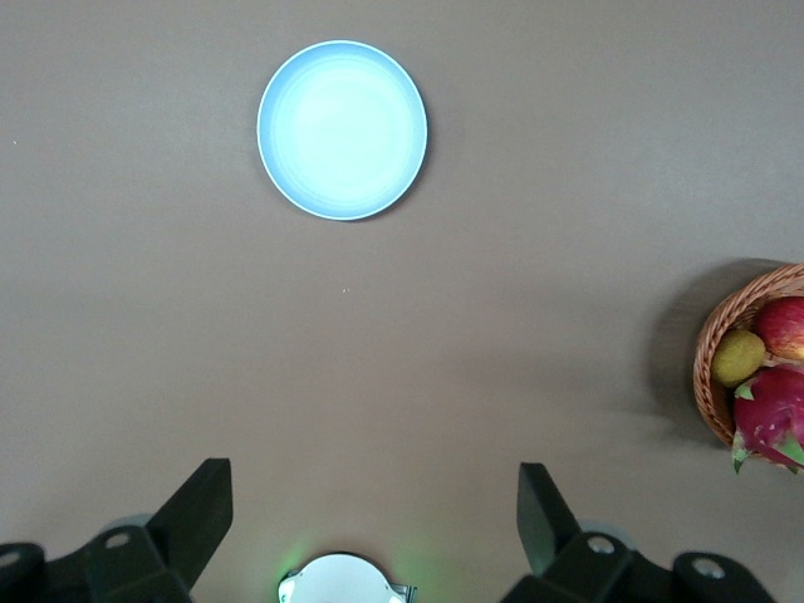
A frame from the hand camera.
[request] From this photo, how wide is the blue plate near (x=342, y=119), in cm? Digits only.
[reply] 20
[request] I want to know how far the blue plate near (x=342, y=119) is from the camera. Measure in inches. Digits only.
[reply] 23
